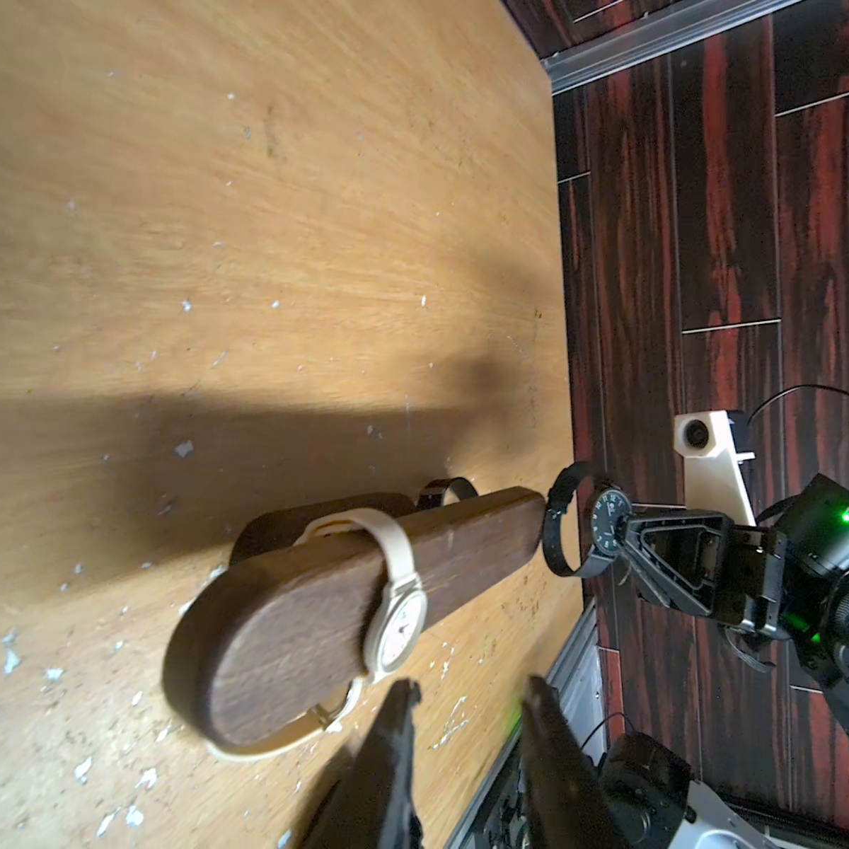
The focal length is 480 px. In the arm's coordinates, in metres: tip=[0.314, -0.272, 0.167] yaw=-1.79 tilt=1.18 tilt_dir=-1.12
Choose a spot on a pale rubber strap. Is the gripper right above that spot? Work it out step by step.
Pale rubber strap: at (337, 520)
Where the gripper would land: (236, 650)
Error right in the image ≈ 0.056 m
Error up in the image ≈ 0.030 m
Image right, in the arm's axes = (cos(yaw), sin(yaw)) = (cos(-1.79), sin(-1.79)) = (-0.217, -0.976)
Image up, in the arm's axes = (-sin(yaw), cos(yaw)) = (0.976, -0.217)
Move = error right × image right + error up × image up = 0.056 × (-0.217, -0.976) + 0.030 × (0.976, -0.217) = (0.017, -0.061) m
New position = tip + move = (0.314, -0.272) + (0.017, -0.061) = (0.331, -0.333) m
Length of the move = √(0.017² + (-0.061)²) = 0.063 m
Lined up (within 0.02 m)? 0.063 ≥ 0.02, so no
